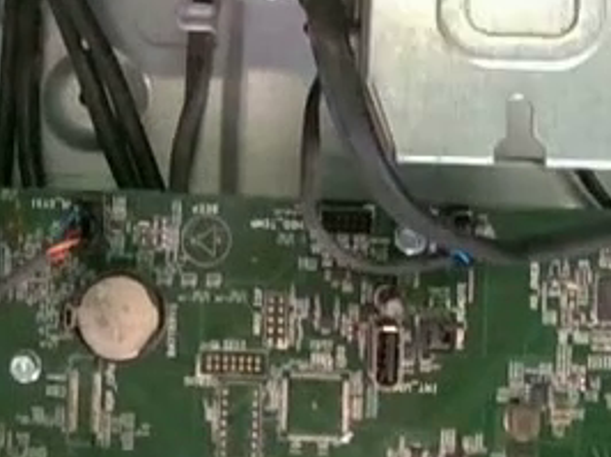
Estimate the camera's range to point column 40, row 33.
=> I'd estimate 24.0 centimetres.
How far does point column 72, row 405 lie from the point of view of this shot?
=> I'd say 23.0 centimetres.
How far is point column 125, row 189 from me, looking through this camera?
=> Close to 23.6 centimetres.
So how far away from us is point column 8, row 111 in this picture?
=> Estimated at 23.9 centimetres.
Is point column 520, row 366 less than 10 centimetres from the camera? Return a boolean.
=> False
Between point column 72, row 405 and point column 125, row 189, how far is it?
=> roughly 5.5 centimetres
